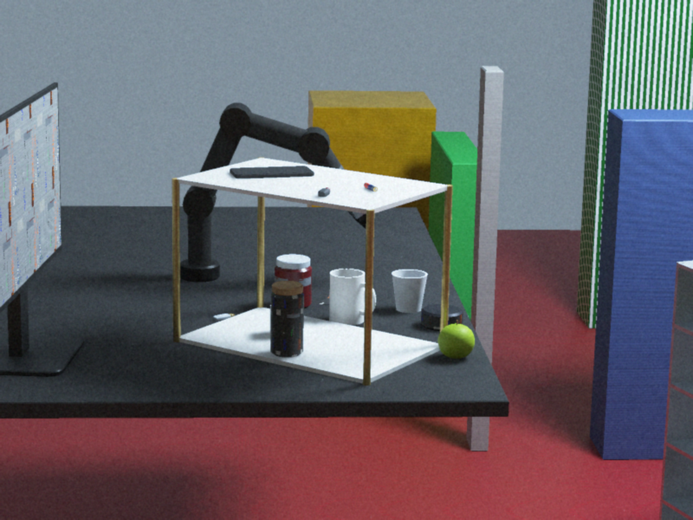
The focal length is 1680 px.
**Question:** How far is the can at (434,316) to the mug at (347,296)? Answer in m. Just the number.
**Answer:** 0.18

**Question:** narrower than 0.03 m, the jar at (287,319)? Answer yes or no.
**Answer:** no

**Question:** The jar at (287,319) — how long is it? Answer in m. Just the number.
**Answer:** 0.14

